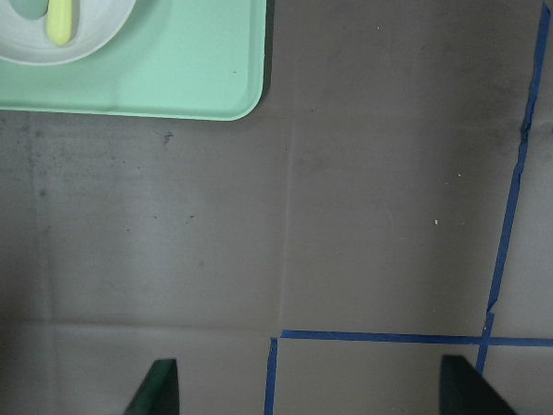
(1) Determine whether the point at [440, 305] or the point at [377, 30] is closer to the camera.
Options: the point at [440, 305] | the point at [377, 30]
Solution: the point at [377, 30]
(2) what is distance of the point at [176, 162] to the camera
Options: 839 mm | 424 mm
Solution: 424 mm
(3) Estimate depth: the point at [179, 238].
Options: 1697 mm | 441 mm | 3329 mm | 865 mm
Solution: 441 mm
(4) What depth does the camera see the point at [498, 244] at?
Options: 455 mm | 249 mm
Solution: 455 mm
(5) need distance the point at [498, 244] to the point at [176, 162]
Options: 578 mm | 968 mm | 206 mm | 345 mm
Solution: 345 mm
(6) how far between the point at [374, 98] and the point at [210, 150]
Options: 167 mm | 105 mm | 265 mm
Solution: 167 mm
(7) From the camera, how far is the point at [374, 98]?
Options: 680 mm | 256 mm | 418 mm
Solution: 418 mm
